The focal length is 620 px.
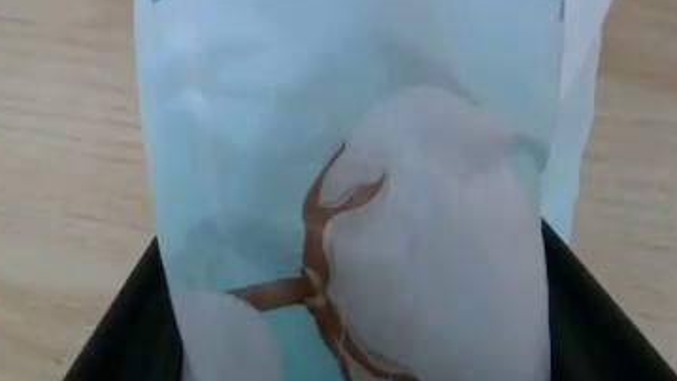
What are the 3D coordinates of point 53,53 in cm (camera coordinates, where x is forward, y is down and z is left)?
(20.9, -4.6, 9.7)

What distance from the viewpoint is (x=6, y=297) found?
191 millimetres

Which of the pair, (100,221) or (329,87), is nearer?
(329,87)

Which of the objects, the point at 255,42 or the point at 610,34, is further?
the point at 610,34

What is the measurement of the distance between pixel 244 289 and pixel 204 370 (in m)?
0.012

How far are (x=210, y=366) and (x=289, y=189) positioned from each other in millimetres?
26

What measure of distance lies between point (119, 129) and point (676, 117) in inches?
6.63

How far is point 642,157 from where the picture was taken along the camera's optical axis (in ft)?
0.595

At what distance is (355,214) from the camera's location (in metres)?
0.081

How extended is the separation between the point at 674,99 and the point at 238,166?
0.497ft

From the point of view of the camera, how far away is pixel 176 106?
0.286ft

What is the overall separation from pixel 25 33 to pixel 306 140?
0.172 m

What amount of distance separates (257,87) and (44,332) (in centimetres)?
14.5

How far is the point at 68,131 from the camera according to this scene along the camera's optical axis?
0.662 ft

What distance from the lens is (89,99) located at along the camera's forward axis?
0.203 metres

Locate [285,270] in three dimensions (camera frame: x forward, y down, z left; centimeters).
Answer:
(8.1, 1.1, 0.7)

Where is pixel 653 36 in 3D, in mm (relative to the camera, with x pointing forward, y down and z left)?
(189, -44, -92)

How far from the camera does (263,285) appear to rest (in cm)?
8.1

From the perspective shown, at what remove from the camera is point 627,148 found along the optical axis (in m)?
0.182

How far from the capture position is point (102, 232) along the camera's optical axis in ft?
0.632

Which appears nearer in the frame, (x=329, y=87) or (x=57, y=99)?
(x=329, y=87)
